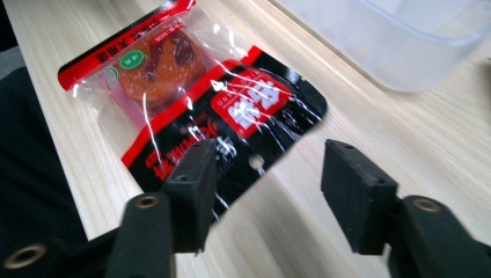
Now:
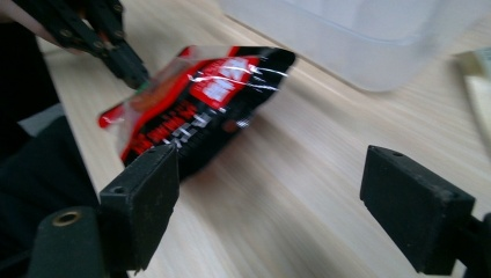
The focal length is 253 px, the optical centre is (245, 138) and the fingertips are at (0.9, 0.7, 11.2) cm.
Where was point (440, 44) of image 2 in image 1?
[481, 47]
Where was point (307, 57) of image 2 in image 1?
[323, 36]
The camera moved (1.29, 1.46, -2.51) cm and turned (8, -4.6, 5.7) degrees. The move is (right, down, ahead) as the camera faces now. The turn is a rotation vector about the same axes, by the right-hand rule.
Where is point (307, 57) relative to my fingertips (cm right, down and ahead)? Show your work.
Match in image 1: (323, 36)
Lens distortion: small
Corrected for the turn = (323, 36) rotated by (-8, 4.6, -5.7) degrees = (333, 65)
Disparity in x = 333 − 307 = 26 px
Pixels from centre = 333 − 245 = 88 px
Depth = (focal length × move right − pixels from centre × move ahead) ÷ disparity = (253 × 1.29 − 88 × (-2.51)) ÷ 26 = (326.37 − (-220.88)) ÷ 26 = 547.25 ÷ 26 = 21.0 cm
Right of the camera = (x − centre x) × depth ÷ focal length = (307 − 245) × 21.0 ÷ 253 = 5.1 cm
Down from the camera = (y − centre y) × depth ÷ focal length = (57 − 138) × 21.0 ÷ 253 = -6.7 cm
From the fingertips = (right, down, depth) − fingertips = (5.1, -6.7, 21.0) − (0.9, 0.7, 11.2) = (4.2, -7.4, 9.8) cm
Between the fingers? no
